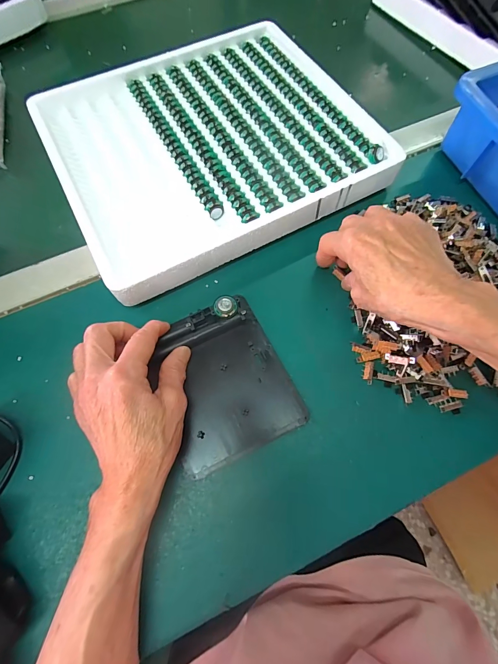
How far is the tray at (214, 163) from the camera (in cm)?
34.7
